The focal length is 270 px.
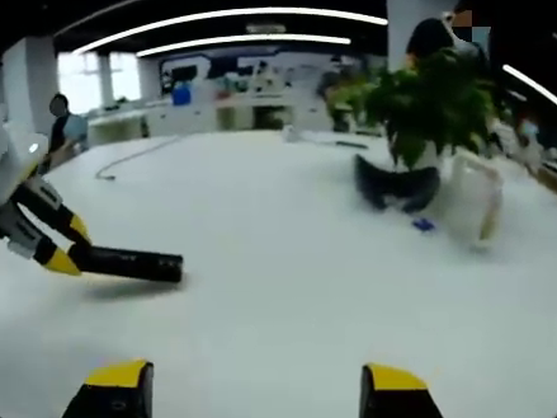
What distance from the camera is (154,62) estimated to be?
4354 millimetres

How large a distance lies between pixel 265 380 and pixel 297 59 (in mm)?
4987

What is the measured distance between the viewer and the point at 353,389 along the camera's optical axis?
0.18 meters

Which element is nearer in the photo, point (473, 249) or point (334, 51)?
point (473, 249)

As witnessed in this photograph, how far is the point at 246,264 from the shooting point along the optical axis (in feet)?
1.07

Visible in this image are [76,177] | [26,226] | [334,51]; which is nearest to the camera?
[26,226]

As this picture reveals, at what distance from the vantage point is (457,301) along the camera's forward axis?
0.866 ft

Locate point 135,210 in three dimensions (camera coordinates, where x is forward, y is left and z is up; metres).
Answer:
(0.462, 0.273, 0.002)

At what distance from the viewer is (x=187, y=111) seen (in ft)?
7.94

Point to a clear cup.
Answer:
(476, 212)

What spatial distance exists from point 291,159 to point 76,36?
466.3 centimetres

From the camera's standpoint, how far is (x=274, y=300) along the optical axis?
27.4cm

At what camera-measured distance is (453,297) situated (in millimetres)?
270

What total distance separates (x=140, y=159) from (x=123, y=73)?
5.00 m

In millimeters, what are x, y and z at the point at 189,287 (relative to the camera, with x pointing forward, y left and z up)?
(286, 101, -90)

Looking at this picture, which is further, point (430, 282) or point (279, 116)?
point (279, 116)

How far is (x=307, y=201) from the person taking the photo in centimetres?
49.4

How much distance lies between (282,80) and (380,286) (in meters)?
3.82

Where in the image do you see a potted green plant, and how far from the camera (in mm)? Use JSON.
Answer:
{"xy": [423, 107], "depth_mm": 415}
